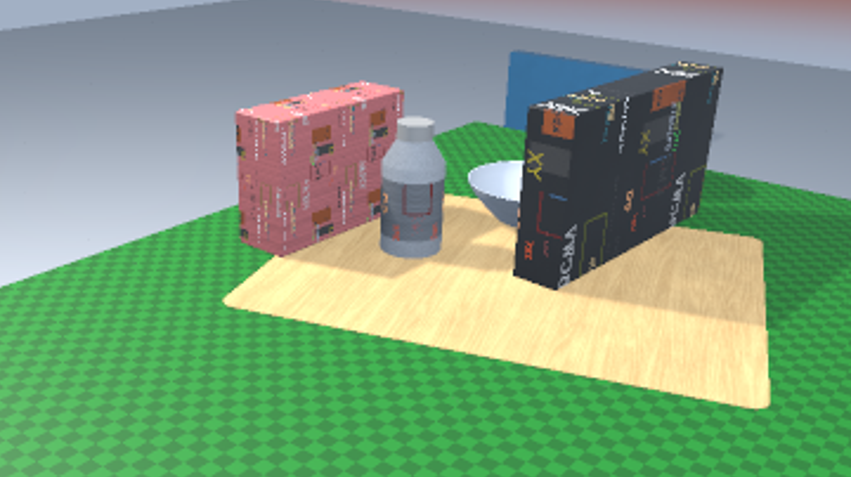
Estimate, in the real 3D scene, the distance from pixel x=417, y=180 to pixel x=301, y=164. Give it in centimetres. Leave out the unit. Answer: 9.5
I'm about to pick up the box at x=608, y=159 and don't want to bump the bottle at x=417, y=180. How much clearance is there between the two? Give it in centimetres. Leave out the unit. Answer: 7.2
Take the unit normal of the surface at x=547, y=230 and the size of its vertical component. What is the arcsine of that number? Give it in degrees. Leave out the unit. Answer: 0
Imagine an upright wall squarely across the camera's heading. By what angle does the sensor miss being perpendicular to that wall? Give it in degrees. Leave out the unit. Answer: 68
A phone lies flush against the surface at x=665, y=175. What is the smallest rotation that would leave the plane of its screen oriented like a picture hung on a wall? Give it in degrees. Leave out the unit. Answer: 0
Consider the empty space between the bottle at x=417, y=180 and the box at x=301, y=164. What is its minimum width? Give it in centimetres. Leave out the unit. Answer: 3.6
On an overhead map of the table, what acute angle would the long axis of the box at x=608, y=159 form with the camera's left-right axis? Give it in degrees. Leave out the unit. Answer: 50
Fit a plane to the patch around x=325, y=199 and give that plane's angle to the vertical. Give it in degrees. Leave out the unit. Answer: 0
